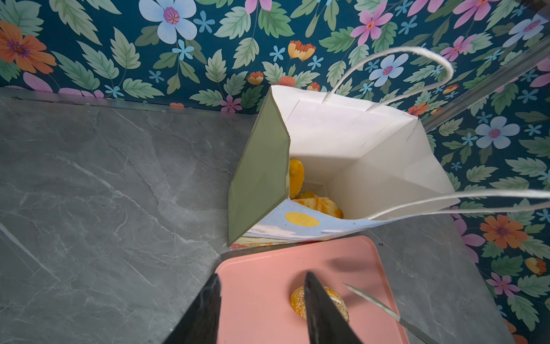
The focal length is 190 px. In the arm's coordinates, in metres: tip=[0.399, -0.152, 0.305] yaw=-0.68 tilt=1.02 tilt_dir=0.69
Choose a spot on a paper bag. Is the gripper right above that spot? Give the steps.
Paper bag: pixel (357, 149)
Going straight down, the gripper lands at: (209, 291)
Offset right in the picture ≈ 0.196 m
Offset up in the picture ≈ 0.190 m
Picture right, in the arm's axes = (cos(yaw), sin(yaw)) = (cos(-0.68), sin(-0.68)) = (0.778, -0.629)
Picture up, in the arm's axes = (-sin(yaw), cos(yaw)) = (0.629, 0.778)
Move = offset right * picture right + offset up * picture up = 0.196 * (0.778, -0.629) + 0.190 * (0.629, 0.778) = (0.272, 0.025) m
New position = tip + move = (0.399, -0.152) + (0.272, 0.025) = (0.671, -0.127) m
Length of the move = sqrt(0.272^2 + 0.025^2) = 0.273 m
Lined up (within 0.02 m)? 0.273 >= 0.02, so no
